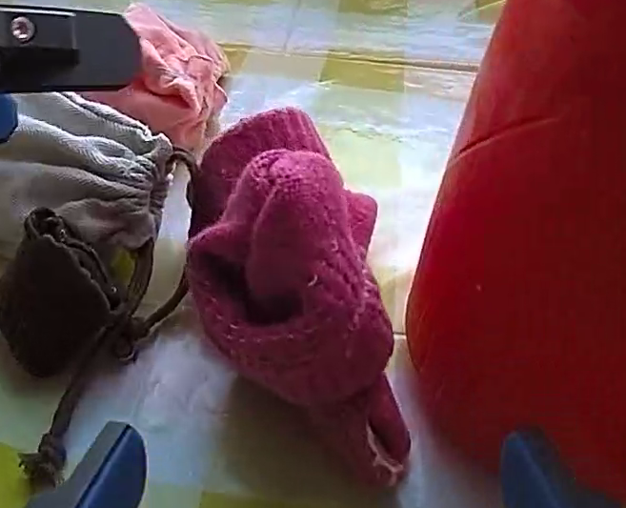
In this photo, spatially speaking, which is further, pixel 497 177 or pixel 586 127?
pixel 497 177

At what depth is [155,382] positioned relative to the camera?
203mm

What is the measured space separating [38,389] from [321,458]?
0.107m

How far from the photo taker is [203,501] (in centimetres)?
17.1

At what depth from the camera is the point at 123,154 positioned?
22.8 centimetres

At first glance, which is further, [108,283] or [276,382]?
[108,283]

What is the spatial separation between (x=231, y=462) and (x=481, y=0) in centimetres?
43.1

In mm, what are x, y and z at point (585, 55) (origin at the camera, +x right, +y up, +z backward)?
(62, 46, -120)

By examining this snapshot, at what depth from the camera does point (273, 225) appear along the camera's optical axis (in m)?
0.164

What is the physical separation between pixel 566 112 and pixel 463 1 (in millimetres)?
386

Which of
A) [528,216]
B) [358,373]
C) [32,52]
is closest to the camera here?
[32,52]

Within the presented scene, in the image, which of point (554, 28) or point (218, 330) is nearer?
point (554, 28)

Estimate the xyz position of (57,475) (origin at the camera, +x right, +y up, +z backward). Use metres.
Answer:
(-0.085, -0.073, -0.172)

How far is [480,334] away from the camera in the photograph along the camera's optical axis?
17.0 cm

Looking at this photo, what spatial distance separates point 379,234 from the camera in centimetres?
26.9

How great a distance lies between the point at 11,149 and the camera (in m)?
0.223

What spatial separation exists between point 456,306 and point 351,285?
0.041 metres

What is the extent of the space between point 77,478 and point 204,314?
3.51 inches

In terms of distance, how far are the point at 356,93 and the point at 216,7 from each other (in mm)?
173

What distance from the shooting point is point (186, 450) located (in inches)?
7.26

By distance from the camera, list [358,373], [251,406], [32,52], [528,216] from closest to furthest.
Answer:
[32,52] → [528,216] → [358,373] → [251,406]

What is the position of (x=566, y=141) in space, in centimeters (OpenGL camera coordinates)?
(5.9, 2.7, -12.7)

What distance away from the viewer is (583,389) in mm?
149
